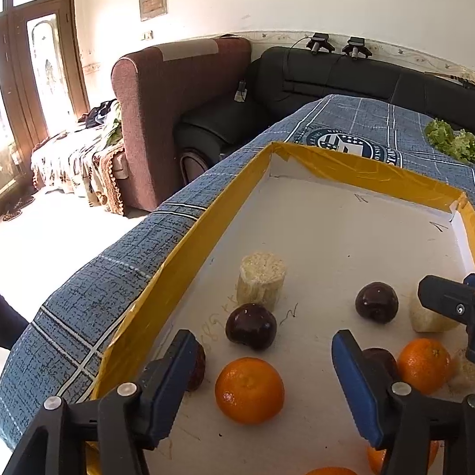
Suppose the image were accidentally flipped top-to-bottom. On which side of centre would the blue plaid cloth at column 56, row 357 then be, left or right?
left

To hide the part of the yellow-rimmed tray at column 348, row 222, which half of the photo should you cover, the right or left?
right

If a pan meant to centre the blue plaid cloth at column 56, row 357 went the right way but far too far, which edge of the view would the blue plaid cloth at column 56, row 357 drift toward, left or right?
right

